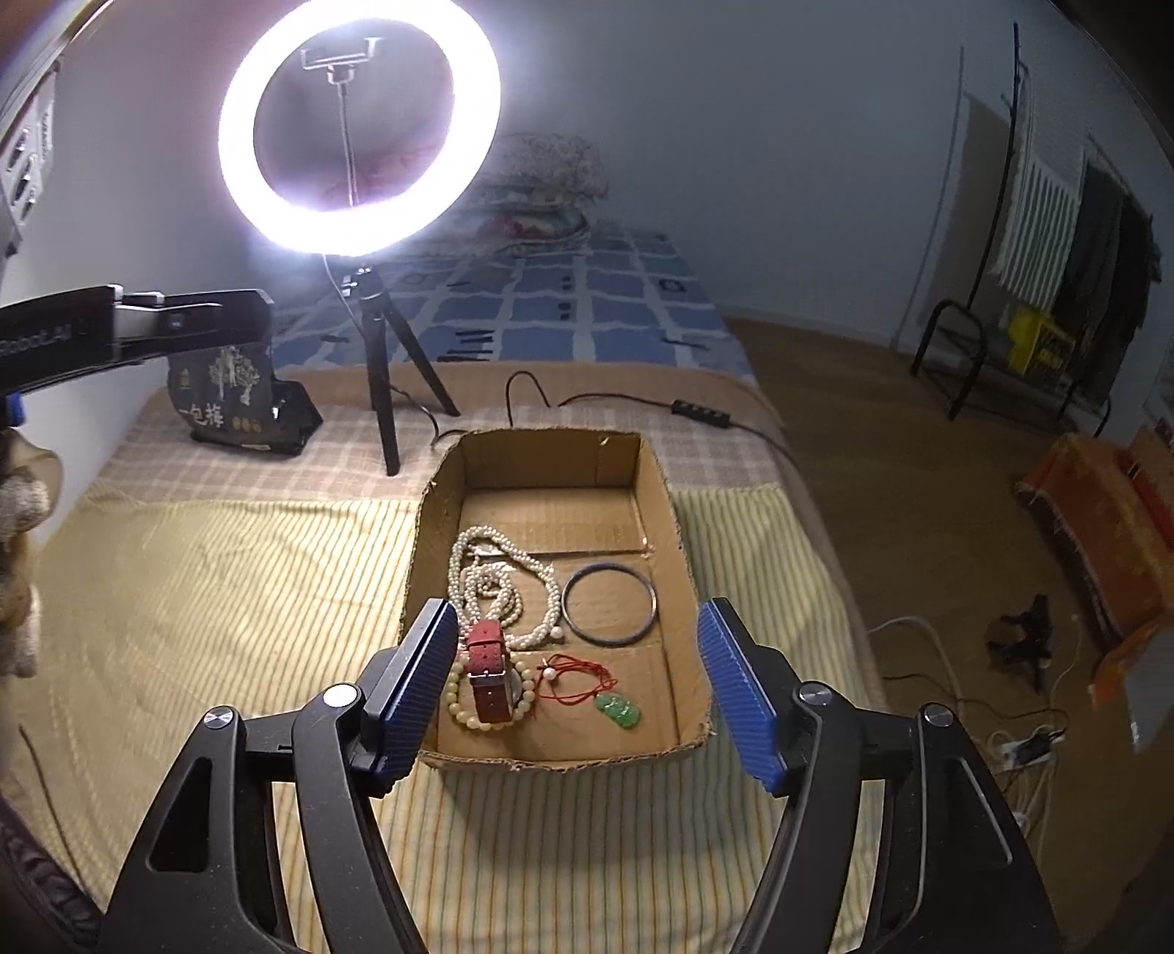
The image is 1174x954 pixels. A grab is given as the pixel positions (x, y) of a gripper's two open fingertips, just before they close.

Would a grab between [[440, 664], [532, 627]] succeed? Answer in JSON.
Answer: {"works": true}

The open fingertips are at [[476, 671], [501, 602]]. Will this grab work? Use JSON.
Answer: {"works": false, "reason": "finger_hits_object"}

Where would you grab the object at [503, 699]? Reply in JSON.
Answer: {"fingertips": [[457, 679], [528, 673]]}

